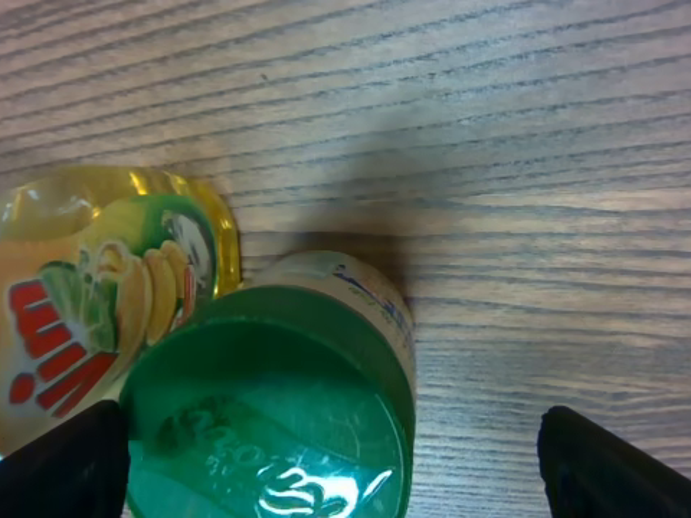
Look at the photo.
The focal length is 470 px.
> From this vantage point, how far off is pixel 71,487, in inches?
The camera is 3.0 inches from pixel 71,487.
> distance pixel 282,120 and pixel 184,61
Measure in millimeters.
That's roughly 42 millimeters.
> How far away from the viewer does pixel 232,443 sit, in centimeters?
9.7 centimeters from the camera.
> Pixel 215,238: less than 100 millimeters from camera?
No.
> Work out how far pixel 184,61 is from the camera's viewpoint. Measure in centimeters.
Approximately 16.9 centimeters.
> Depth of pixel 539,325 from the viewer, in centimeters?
I'd estimate 16.7 centimeters.
